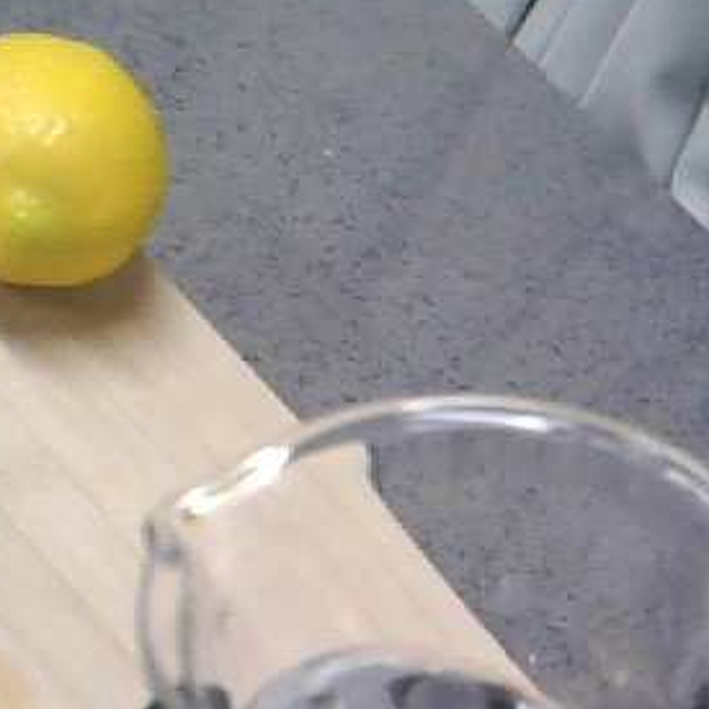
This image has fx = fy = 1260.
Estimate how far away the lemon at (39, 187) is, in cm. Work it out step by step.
True size ~ 6.6 cm
Opposite edges: (39, 34), (39, 284)
Size in pixels = 284 - 34 = 250 px
Depth = focal length * true size / size in pixels = 1260 * 6.6 / 250 = 33.3 cm
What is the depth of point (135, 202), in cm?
33.7
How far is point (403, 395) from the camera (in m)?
0.443
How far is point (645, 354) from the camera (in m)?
0.545
